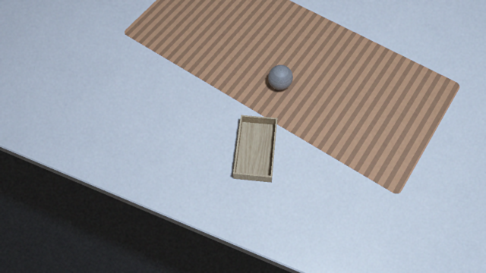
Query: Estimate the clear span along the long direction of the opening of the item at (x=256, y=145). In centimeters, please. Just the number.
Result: 9
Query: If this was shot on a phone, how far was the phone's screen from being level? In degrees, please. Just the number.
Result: 27
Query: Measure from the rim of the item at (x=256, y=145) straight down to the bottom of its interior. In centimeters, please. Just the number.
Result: 2
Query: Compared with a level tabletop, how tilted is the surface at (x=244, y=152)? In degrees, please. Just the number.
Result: 0
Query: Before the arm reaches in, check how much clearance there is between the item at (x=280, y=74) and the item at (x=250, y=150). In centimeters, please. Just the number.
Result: 5
